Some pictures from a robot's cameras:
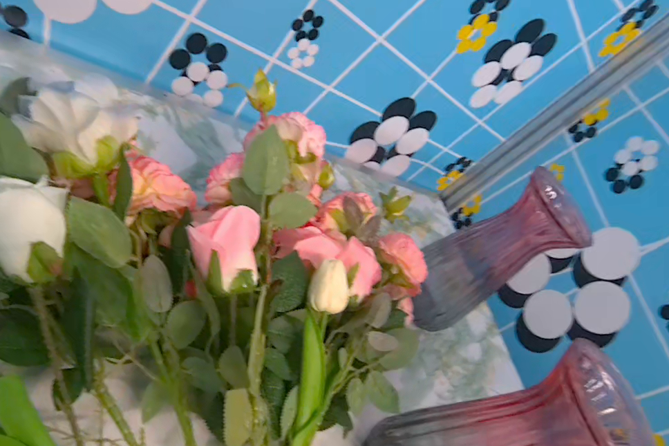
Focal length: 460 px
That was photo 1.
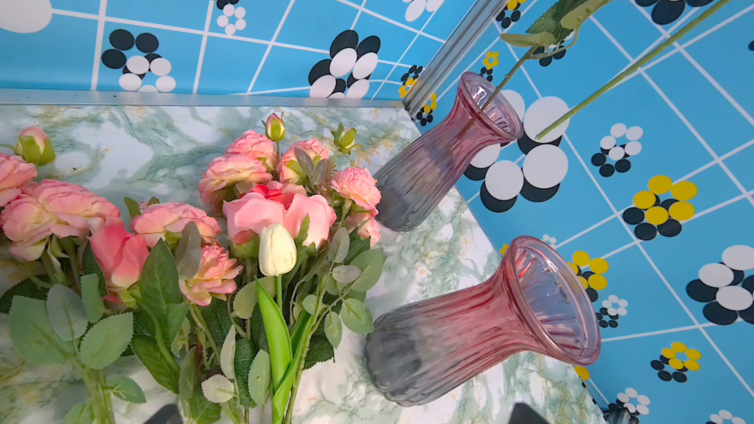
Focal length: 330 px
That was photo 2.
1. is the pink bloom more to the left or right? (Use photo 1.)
left
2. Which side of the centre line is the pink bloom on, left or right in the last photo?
left
